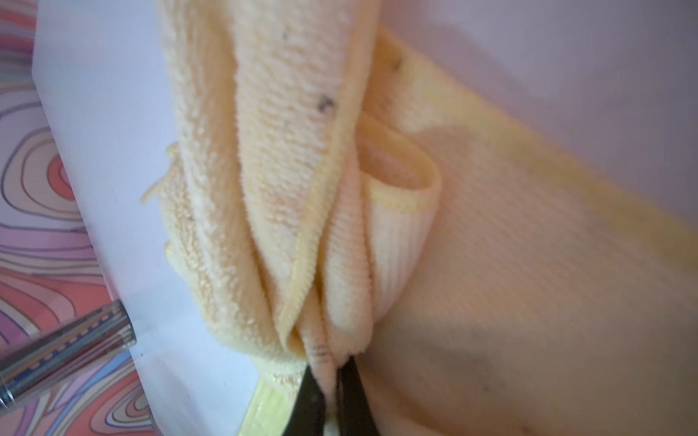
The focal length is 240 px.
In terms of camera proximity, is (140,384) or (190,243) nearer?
(190,243)

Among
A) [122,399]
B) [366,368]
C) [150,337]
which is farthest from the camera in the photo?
[122,399]

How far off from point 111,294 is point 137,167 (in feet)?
1.529

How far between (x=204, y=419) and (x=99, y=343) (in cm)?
26.6

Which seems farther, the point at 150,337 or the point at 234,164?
the point at 150,337

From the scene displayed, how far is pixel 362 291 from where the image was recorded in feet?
0.242

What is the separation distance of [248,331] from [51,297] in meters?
0.697

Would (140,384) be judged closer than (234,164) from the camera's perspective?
No

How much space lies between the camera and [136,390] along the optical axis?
1.899ft

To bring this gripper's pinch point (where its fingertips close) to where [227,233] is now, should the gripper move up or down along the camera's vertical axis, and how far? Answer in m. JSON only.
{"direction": "up", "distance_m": 0.047}

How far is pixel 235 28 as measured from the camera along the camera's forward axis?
0.050 metres

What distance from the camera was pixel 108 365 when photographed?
1.776 feet

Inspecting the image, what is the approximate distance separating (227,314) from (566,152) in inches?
3.62

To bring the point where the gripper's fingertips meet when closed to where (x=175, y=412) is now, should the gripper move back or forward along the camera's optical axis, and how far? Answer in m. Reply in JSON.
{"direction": "forward", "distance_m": 0.297}

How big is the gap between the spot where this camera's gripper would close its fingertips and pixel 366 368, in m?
0.007

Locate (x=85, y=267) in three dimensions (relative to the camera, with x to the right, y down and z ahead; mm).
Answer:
(-542, 99, 523)

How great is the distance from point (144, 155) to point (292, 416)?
20.9 centimetres

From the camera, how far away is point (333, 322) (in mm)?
76

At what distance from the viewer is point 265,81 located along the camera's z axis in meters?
0.052

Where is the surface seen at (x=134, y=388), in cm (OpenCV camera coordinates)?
(-48.1, 37.6, 57.6)

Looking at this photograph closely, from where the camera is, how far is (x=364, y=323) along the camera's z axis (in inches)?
3.05

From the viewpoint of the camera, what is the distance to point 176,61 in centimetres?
5.3

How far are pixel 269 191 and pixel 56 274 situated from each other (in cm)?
71.3

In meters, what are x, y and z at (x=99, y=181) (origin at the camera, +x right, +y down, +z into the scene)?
(-0.307, -0.044, 0.314)

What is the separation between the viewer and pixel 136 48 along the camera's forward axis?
152 millimetres

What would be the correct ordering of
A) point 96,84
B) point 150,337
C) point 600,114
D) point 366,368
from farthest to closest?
point 150,337 → point 96,84 → point 366,368 → point 600,114

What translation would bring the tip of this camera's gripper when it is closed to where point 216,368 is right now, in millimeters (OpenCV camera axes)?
(-113, 73, 122)
